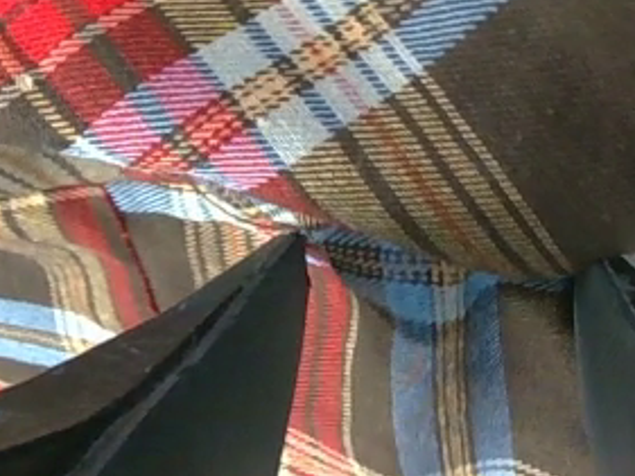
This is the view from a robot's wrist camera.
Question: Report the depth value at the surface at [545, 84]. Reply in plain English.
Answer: Estimated at 112 millimetres.

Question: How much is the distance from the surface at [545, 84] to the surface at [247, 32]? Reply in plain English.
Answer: Roughly 40 millimetres.

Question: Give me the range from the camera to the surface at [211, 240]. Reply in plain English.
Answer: Around 179 millimetres.

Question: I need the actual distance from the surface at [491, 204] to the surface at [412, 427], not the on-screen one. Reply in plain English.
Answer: Somewhere around 62 millimetres.

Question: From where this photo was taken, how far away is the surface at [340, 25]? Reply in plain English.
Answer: Roughly 114 millimetres.

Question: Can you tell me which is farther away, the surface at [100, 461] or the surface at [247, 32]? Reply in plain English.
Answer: the surface at [247, 32]

